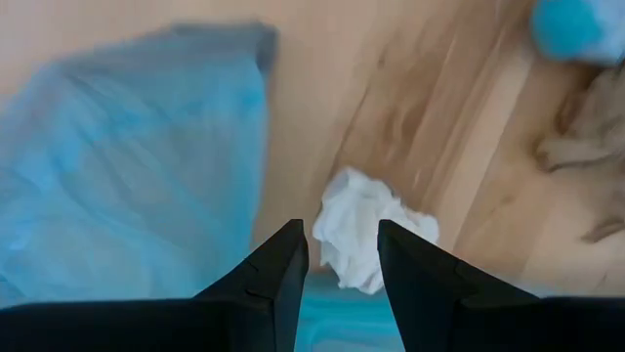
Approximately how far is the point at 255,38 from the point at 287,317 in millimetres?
137

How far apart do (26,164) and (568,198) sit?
286 mm

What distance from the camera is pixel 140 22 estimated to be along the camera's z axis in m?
0.16

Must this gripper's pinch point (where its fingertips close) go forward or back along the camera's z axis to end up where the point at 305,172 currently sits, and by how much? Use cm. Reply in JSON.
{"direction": "forward", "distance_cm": 6.0}

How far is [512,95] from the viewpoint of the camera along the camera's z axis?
16.8 cm

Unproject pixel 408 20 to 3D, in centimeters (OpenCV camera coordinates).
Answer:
(4.8, -8.2, 16.2)

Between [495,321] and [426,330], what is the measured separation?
0.084 ft

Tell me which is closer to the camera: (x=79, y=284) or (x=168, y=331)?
(x=168, y=331)

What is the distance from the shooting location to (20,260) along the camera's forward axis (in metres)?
0.16

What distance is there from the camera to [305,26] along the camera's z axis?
0.526ft

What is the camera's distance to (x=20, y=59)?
0.516ft

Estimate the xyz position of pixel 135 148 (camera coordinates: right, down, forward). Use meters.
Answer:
(-0.088, -0.016, 0.155)

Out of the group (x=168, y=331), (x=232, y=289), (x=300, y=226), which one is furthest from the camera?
(x=300, y=226)

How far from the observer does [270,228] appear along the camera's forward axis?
17.2cm

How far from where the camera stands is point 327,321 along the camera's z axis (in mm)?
158

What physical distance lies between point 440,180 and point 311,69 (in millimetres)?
91

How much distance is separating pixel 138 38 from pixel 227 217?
101mm

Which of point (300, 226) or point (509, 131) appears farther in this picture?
point (509, 131)

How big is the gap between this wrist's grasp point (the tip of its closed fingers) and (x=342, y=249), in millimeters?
45

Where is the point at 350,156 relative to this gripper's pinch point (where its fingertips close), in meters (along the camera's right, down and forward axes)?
(0.009, -0.032, 0.060)

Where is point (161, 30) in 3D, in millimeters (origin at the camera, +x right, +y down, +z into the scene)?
(-77, -75, 158)

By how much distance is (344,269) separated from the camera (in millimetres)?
153

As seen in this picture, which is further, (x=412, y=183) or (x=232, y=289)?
(x=412, y=183)

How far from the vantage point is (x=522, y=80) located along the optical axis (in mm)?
167

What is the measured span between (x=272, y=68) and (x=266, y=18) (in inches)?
0.99

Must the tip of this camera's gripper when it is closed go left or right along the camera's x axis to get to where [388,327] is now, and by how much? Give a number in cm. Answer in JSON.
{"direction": "right", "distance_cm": 2.7}

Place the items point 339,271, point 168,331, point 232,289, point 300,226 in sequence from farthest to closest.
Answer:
1. point 339,271
2. point 300,226
3. point 232,289
4. point 168,331
